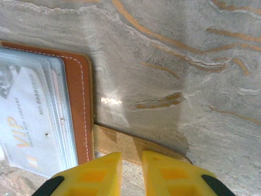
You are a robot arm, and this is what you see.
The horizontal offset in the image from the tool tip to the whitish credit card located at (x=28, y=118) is 6.3 centimeters to the left.
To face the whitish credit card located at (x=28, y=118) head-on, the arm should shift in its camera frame up.
